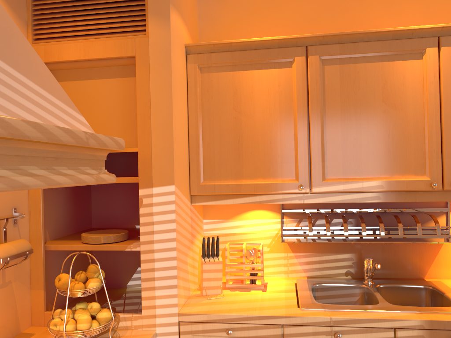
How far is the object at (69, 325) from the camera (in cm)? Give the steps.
Opposite edges: (59, 325), (76, 325)
Real size ≈ 6.6 cm
Size in pixels = 76 − 59 = 17 px
Focal length ≈ 390 px
Depth = focal length × real size / size in pixels = 390 × 6.6 / 17 = 151.4 cm
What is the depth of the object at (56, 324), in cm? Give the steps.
Opposite edges: (59, 317), (55, 330)
Real size ≈ 5.7 cm
Size in pixels = √((59 − 55)² + (330 − 317)²) = 14 px
Depth = focal length × real size / size in pixels = 390 × 5.7 / 14 = 158.8 cm
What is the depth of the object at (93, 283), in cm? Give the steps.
Opposite edges: (85, 285), (102, 281)
Real size ≈ 7.1 cm
Size in pixels = √((102 − 85)² + (285 − 281)²) = 17 px
Depth = focal length × real size / size in pixels = 390 × 7.1 / 17 = 162.9 cm
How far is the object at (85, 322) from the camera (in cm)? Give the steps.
Opposite edges: (83, 313), (83, 330)
Real size ≈ 6.5 cm
Size in pixels = 330 − 313 = 17 px
Depth = focal length × real size / size in pixels = 390 × 6.5 / 17 = 149.1 cm
